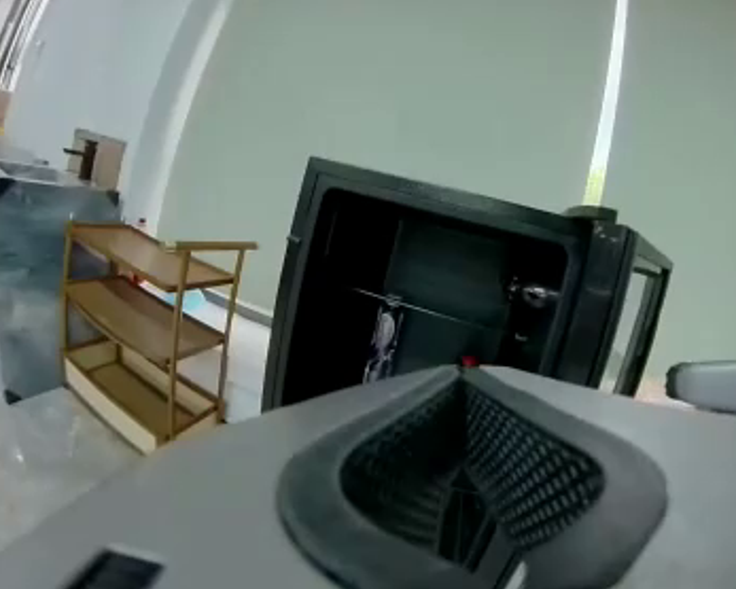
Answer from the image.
Who's farther from the camera here, the spot at pixel [686, 153] or the spot at pixel [645, 293]?
The spot at pixel [686, 153]

Less than 100 centimetres from the camera: is that where the fridge seen at [444, 282] is? True or false?
True

Tell me the distance from the viewpoint to the spot at pixel [389, 166]. (in centimeters)
109.3 centimetres

Distance of the spot at pixel [571, 198] from the lens (centimeters)?
90.6 centimetres

